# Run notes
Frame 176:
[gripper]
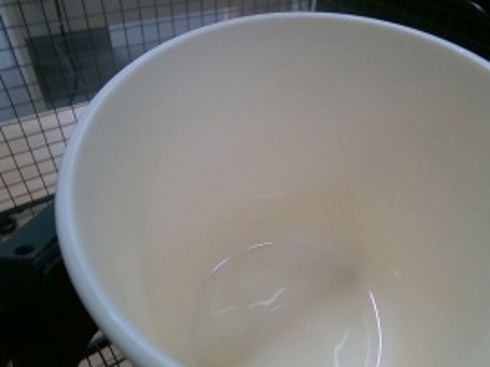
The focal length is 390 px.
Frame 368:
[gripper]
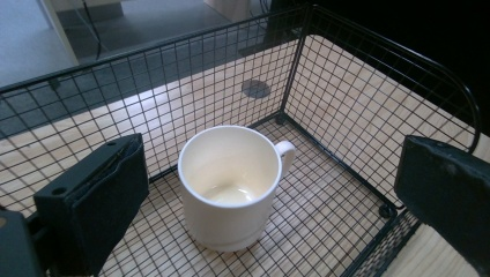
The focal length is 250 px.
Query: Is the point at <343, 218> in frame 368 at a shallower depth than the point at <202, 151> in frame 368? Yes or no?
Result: No
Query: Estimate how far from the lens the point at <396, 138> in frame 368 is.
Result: 0.383 m
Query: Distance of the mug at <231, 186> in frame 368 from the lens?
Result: 0.291 m
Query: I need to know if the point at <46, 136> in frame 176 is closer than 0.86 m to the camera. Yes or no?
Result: Yes
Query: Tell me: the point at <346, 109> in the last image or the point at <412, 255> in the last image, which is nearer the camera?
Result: The point at <412, 255> in the last image
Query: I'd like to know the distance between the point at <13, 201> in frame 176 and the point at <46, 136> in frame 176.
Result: 0.097 m
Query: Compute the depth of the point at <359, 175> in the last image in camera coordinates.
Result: 0.316 m
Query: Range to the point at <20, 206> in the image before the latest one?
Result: 0.323 m
